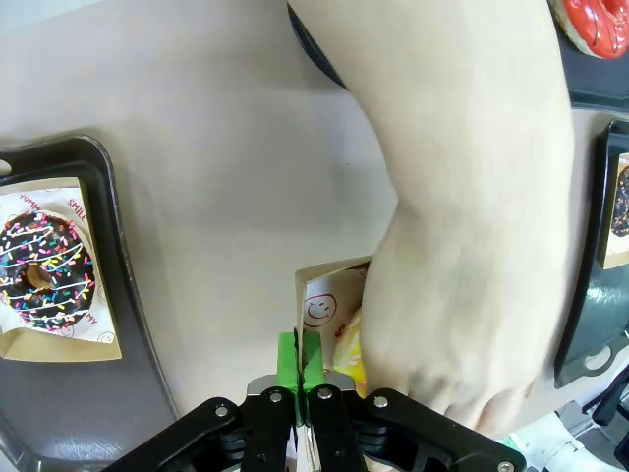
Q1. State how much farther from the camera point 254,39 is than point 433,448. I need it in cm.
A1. Estimated 15.8 centimeters.

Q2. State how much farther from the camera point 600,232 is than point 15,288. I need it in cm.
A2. Estimated 13.0 centimeters.

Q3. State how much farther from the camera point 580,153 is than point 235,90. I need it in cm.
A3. Estimated 7.8 centimeters.

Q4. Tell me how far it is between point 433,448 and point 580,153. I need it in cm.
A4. I'd say 40.9 centimeters.

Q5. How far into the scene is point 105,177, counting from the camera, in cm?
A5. 21.7 centimeters from the camera.

